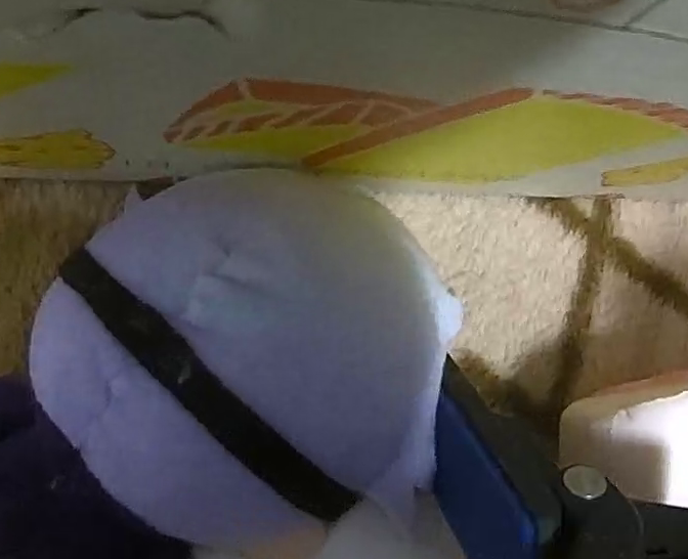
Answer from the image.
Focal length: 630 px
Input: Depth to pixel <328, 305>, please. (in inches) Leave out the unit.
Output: 3.5
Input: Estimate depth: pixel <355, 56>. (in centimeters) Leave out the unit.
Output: 6.6
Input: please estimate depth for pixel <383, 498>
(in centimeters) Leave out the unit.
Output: 9.6
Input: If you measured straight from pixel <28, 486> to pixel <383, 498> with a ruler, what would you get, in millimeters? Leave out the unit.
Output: 55
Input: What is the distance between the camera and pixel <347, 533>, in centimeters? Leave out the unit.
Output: 9.4
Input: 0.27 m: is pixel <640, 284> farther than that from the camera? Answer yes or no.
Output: no
